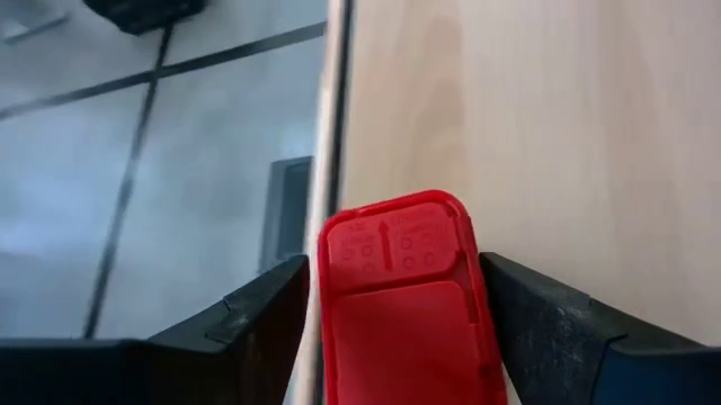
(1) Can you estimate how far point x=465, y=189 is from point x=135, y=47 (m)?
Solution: 2.492m
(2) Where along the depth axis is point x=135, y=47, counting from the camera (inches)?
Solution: 81.5in
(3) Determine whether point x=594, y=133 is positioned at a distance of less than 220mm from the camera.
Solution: yes
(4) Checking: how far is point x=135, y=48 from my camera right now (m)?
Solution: 2.067m
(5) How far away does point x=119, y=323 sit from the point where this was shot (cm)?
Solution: 147.8cm
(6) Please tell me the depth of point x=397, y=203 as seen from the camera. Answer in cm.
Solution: 10.0cm
